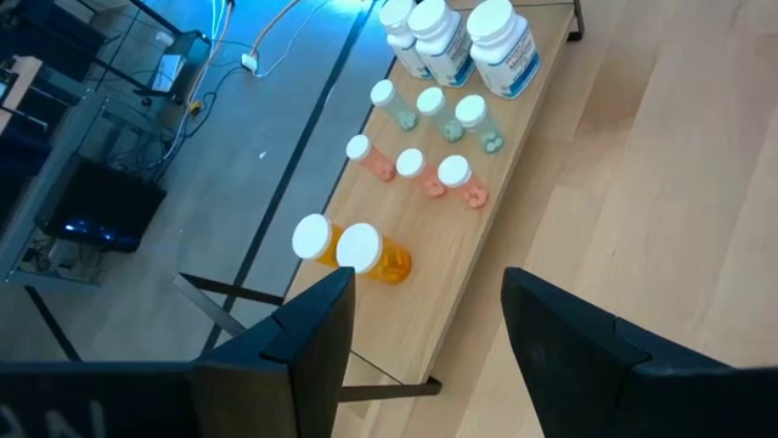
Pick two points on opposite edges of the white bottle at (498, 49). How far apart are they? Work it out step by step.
Real size ≈ 5.5 cm
Endpoints: (473, 58), (532, 38)
Size in the image = √((532 - 473)² + (58 - 38)²) = 62 px
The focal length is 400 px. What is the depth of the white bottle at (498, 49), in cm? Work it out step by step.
Distance = focal length · real size / size in the image = 400 · 5.5 / 62 = 35.5 cm
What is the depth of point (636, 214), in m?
0.34
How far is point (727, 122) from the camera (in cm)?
32.8
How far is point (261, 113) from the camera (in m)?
2.29
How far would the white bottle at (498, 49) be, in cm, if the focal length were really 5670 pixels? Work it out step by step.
Distance = focal length · real size / size in the image = 5670 · 5.5 / 62 = 503.0 cm
